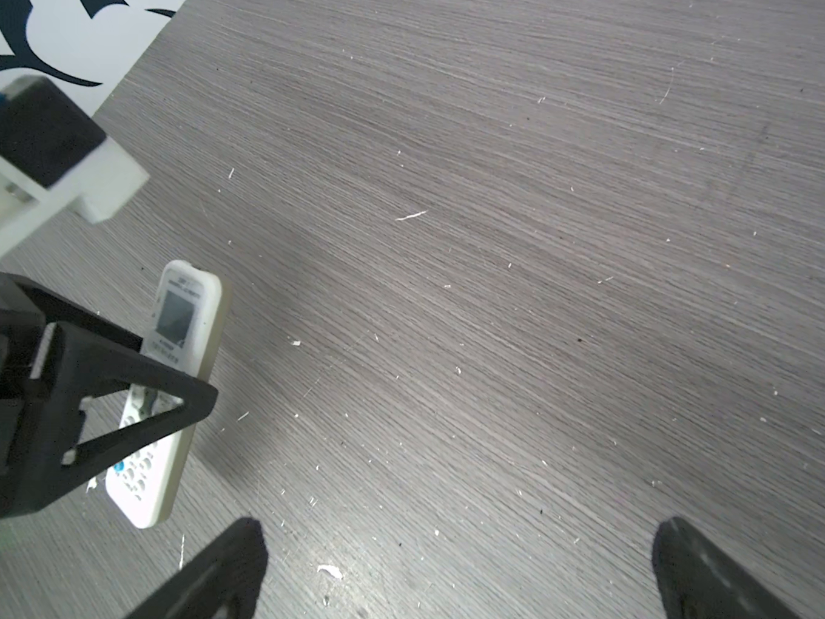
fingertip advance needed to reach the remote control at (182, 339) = 12.5 cm
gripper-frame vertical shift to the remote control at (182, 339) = down 2.5 cm
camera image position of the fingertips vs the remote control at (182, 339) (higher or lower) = lower
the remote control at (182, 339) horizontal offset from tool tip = left 14.4 cm
